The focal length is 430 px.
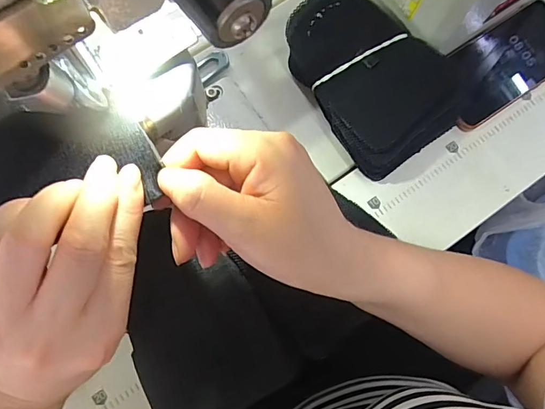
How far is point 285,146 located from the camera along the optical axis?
211 mm

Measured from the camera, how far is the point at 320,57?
39.1cm

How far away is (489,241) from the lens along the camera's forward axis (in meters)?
0.582

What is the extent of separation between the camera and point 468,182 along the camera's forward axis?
412 millimetres

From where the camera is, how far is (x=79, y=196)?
0.201 metres

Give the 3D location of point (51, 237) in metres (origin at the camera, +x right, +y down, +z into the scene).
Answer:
(-0.093, 0.014, 0.186)

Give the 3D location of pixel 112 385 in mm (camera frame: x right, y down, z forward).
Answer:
(-138, 156, 370)

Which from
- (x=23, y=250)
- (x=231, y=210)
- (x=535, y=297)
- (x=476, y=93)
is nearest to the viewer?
(x=23, y=250)

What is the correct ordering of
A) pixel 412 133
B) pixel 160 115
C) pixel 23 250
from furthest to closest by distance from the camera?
pixel 412 133 > pixel 160 115 > pixel 23 250

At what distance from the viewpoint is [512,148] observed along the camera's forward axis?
0.425 m

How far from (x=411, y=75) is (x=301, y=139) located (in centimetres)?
11.4

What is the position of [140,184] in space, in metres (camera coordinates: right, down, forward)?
(-0.066, -0.010, 0.221)

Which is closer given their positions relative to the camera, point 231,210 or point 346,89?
point 231,210

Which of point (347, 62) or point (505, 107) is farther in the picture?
point (505, 107)

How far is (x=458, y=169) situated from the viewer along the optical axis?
41.5 cm

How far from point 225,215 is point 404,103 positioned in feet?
0.767

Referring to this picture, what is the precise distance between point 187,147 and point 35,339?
0.110 m

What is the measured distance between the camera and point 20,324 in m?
0.182

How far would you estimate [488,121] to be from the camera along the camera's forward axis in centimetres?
42.2

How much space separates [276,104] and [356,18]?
104 millimetres

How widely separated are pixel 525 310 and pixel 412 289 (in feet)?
0.377

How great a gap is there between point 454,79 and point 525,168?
0.123m

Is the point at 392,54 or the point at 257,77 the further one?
the point at 257,77
